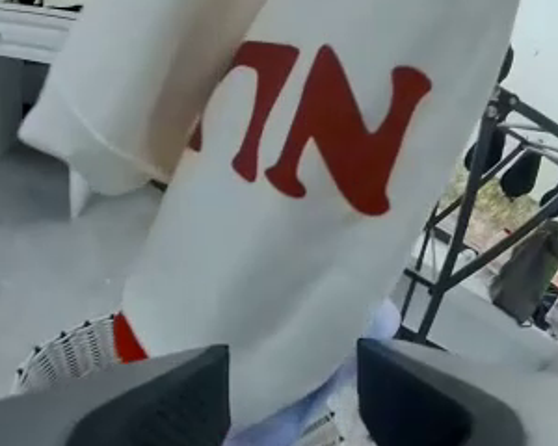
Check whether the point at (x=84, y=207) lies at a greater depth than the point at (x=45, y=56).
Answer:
yes
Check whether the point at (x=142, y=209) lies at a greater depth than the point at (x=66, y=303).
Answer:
yes
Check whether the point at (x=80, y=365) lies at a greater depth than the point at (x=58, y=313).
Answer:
no
